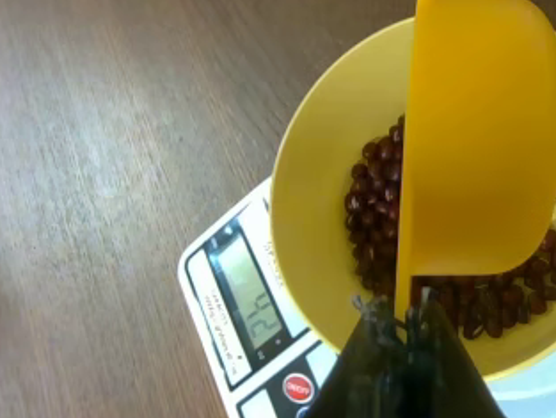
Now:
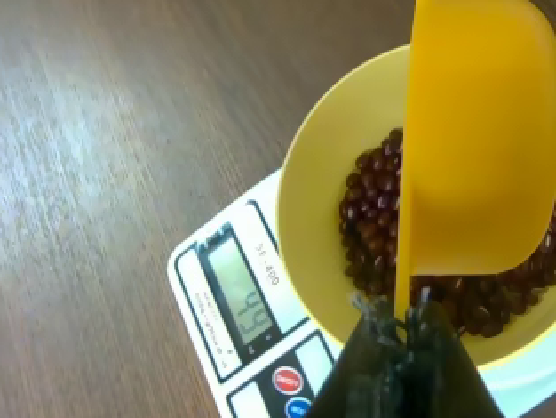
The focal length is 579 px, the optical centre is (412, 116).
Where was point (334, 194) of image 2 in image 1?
[338, 187]
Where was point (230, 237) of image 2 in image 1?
[239, 236]
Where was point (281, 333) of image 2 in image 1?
[291, 337]
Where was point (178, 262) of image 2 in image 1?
[188, 263]
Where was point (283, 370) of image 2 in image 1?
[293, 377]
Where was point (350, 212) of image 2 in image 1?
[356, 206]
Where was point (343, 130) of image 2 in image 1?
[344, 116]
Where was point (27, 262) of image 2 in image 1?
[47, 266]
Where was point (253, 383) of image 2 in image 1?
[263, 390]
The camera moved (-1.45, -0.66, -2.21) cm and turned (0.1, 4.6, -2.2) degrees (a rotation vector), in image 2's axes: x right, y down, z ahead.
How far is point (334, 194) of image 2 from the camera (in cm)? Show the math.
In image 1: (338, 187)
Lens distortion: small
Without the rotation = (338, 187) rotated by (-0.1, -4.6, 2.2) degrees = (287, 185)
Parallax in x = 287 − 334 = -47 px
Pixels from centre = 287 − 412 = -125 px
Depth = (focal length × move right − pixels from centre × move ahead) ÷ parallax = (579 × (-1.45) − (-125) × (-2.21)) ÷ (-47) = (-839.55 − 276.25) ÷ (-47) = -1115.8 ÷ (-47) = 23.7 cm
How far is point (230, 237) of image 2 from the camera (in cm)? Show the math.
In image 1: (239, 236)
Lens distortion: small
Without the rotation = (239, 236) rotated by (-0.1, -4.6, 2.2) degrees = (182, 233)
Parallax in x = 182 − 230 = -48 px
Pixels from centre = 182 − 412 = -230 px
Depth = (focal length × move right − pixels from centre × move ahead) ÷ parallax = (579 × (-1.45) − (-230) × (-2.21)) ÷ (-48) = (-839.55 − 508.3) ÷ (-48) = -1347.85 ÷ (-48) = 28.1 cm
